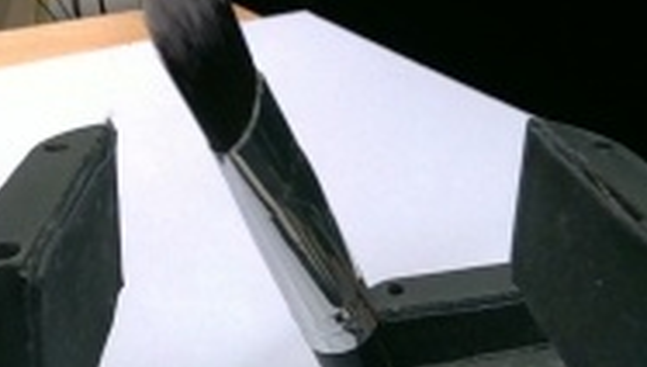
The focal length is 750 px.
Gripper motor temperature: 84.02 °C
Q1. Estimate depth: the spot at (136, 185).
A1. Maybe 37.1cm.

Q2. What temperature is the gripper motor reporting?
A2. The gripper motor is reporting 84.02 °C.

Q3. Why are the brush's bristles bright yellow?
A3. The bristles aren't yellow; they are dark, close to black.

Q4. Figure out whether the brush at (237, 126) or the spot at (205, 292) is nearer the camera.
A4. Going with the brush at (237, 126).

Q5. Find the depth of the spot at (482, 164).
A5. Looks like 47.5cm.

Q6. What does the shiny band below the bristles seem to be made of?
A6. Polished metal

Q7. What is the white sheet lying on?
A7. The white sheet is lying on a light brown, wood-coloured surface.

